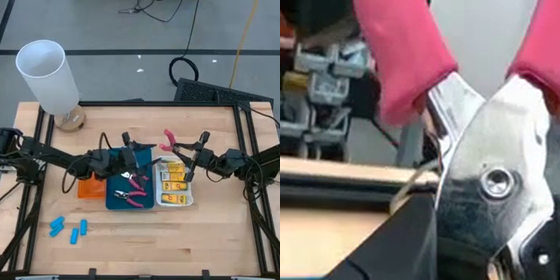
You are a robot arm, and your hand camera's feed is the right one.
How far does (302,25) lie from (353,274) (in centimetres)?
15.3

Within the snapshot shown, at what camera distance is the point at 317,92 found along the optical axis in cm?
227.4

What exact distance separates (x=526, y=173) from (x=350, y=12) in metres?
0.10

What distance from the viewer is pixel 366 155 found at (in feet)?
10.75

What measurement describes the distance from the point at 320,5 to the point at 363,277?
0.459 feet

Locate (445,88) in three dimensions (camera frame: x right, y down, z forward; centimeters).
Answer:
(0.5, -1.0, 10.4)

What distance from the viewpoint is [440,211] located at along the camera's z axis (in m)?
0.10

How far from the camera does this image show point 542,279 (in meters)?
0.10

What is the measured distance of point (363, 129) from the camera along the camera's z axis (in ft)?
11.86

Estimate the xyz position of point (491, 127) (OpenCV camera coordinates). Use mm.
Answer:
(14, -2, 101)

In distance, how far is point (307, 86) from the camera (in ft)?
7.42

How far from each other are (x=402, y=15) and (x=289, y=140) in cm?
228.1

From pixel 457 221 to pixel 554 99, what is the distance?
0.03 m

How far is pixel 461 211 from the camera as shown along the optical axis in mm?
99

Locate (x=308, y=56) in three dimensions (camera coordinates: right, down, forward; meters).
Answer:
(-0.458, -0.345, 2.207)

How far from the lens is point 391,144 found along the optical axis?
3.52m

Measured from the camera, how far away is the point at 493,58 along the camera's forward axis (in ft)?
1.75
